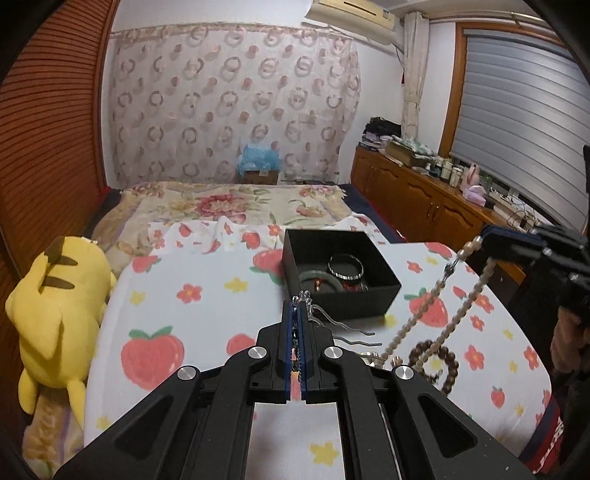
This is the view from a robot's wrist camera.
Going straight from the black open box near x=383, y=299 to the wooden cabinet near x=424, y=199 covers 1.48 m.
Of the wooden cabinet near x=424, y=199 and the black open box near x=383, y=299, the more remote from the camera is the wooden cabinet.
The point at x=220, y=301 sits 0.27 m from the camera.
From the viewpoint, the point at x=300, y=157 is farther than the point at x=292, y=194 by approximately 0.73 m.
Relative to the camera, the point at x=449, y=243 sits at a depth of 1.25 m.
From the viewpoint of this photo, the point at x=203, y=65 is 1.29 m away.
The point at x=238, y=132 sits 1.76 m from the camera.
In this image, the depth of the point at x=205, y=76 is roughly 1.36 m.
